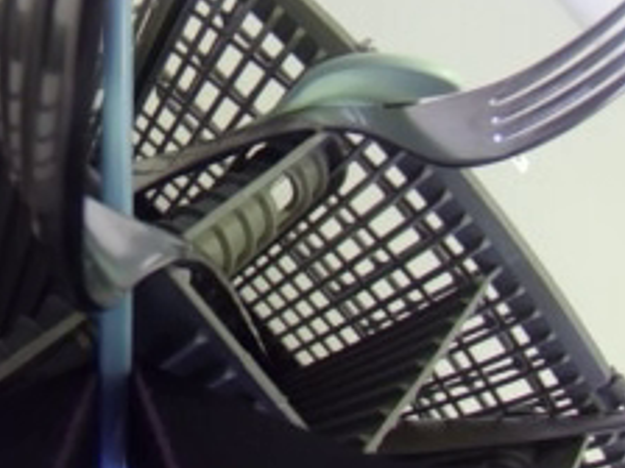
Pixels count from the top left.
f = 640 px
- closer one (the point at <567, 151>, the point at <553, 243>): the point at <553, 243>
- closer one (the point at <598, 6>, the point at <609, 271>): the point at <609, 271>
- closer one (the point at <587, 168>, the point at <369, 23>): the point at <369, 23>
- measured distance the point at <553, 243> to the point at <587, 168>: 3.9 inches
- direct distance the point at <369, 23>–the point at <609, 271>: 8.8 inches
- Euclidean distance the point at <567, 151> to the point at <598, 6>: 8.8 inches
